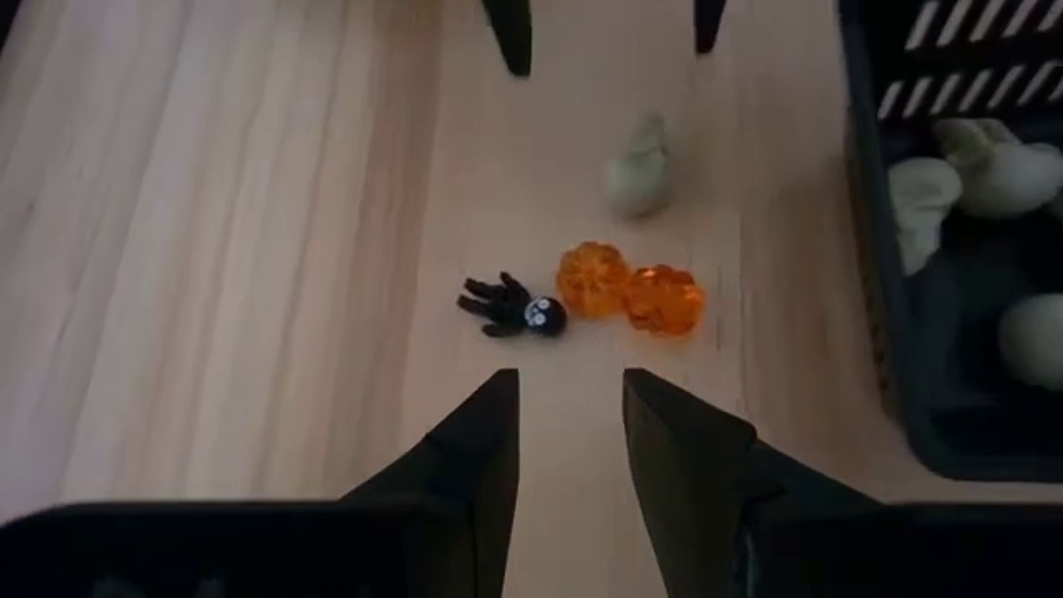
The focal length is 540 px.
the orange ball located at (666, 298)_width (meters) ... 0.022
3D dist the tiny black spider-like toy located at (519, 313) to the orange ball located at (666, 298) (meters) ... 0.045
